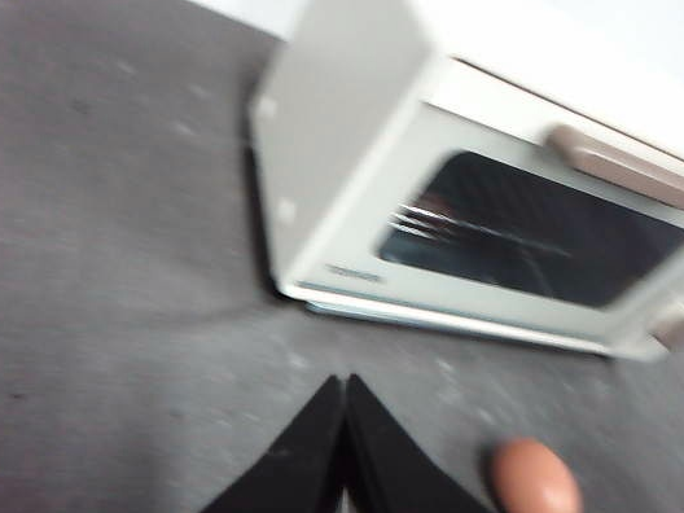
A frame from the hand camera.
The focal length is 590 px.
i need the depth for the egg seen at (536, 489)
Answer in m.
The depth of the egg seen at (536, 489) is 0.347 m.
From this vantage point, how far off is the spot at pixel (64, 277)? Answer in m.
By my estimate, the spot at pixel (64, 277) is 0.326 m from the camera.
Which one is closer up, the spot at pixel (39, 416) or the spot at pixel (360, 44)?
Comparing how far the spot at pixel (39, 416) and the spot at pixel (360, 44) are from the camera, the nearer is the spot at pixel (39, 416).
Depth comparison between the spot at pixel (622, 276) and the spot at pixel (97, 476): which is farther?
Between the spot at pixel (622, 276) and the spot at pixel (97, 476), the greater distance from the camera belongs to the spot at pixel (622, 276).
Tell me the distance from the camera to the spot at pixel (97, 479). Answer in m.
The spot at pixel (97, 479) lies at roughly 0.262 m from the camera.
